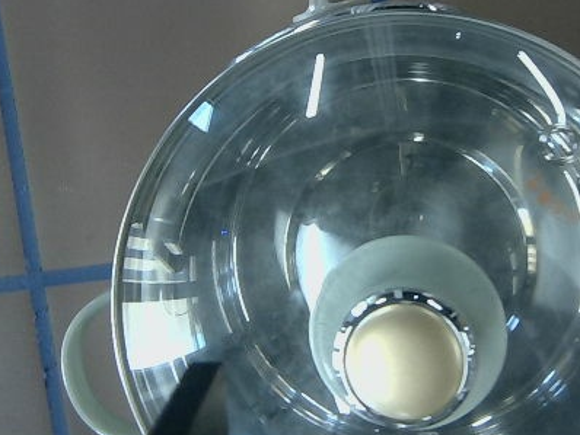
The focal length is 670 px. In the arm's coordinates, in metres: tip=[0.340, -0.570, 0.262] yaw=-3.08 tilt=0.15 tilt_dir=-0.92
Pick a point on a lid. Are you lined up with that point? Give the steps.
Lid: pixel (429, 303)
Where the gripper would land: (429, 313)
Offset right in the picture ≈ 0.000 m
Offset up in the picture ≈ 0.003 m
Picture right, in the arm's axes = (cos(yaw), sin(yaw)) = (cos(-3.08), sin(-3.08)) = (-0.998, -0.062)
Picture up, in the arm's axes = (-sin(yaw), cos(yaw)) = (0.062, -0.998)
Move = offset right × picture right + offset up × picture up = 0.000 × (-0.998, -0.062) + 0.003 × (0.062, -0.998) = (0.000, -0.003) m
Goal = tip + move = (0.340, -0.570) + (0.000, -0.003) = (0.340, -0.573) m
Length of the move = √(0.000² + (-0.003)²) = 0.003 m
Lined up (within 0.02 m)? 0.003 < 0.02, so yes
